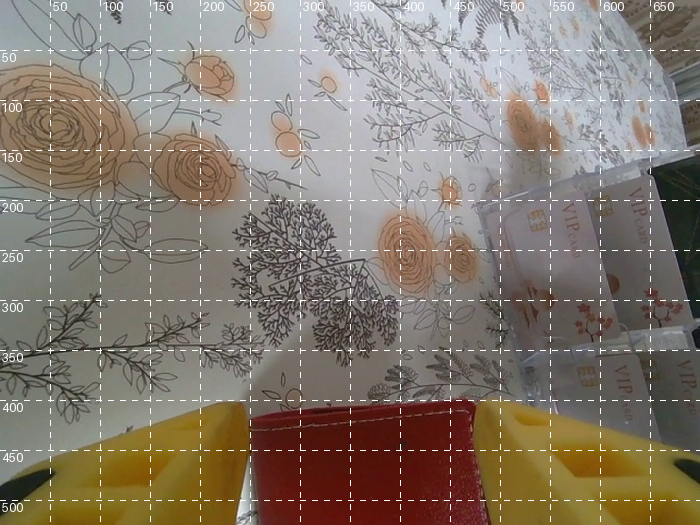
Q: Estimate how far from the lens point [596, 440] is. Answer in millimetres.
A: Close to 70 mm.
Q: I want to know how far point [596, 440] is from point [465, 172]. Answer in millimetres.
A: roughly 205 mm
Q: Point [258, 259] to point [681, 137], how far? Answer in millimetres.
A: Looks like 734 mm.
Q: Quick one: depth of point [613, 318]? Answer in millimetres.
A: It's 233 mm away.
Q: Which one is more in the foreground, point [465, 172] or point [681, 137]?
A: Point [465, 172] is nearer the lens.
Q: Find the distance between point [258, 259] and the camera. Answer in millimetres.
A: About 160 mm.
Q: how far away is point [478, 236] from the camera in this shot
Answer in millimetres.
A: Somewhere near 252 mm.
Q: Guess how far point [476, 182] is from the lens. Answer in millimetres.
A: 262 mm, roughly.
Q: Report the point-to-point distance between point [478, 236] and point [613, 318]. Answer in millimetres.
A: About 85 mm apart.
